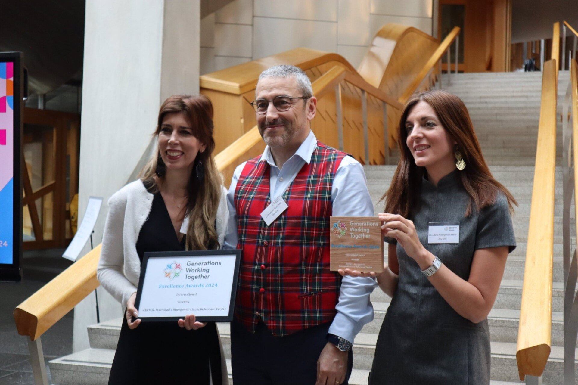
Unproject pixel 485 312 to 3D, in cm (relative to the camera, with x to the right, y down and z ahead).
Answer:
(58, 35, 175)

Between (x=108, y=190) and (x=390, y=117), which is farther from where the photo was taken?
(x=390, y=117)

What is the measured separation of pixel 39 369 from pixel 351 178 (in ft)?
5.16

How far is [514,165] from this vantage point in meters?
7.38

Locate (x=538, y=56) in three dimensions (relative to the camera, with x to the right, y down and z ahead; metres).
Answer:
(10.89, -5.94, 25.98)

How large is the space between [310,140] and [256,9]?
804cm

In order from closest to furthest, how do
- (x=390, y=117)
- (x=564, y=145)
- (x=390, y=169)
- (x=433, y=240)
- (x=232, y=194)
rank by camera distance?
1. (x=433, y=240)
2. (x=232, y=194)
3. (x=564, y=145)
4. (x=390, y=169)
5. (x=390, y=117)

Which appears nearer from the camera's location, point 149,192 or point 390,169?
point 149,192

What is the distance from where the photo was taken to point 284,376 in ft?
6.40

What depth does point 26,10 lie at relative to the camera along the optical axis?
8.86 m

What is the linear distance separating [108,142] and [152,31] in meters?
1.07

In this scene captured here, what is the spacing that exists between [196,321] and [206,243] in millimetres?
326

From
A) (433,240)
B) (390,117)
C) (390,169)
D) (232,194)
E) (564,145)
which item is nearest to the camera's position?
(433,240)

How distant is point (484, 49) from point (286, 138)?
16.6 metres

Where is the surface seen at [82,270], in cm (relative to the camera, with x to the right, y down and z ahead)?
(-105, 40, 303)

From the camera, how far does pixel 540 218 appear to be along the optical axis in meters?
2.64

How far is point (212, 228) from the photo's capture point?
2.06 m

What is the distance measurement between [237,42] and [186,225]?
7.72 metres

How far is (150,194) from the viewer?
2.11 m

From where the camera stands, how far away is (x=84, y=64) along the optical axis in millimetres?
5648

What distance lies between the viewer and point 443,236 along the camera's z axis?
6.03 ft

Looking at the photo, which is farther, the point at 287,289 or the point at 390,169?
the point at 390,169

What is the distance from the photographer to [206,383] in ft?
6.82
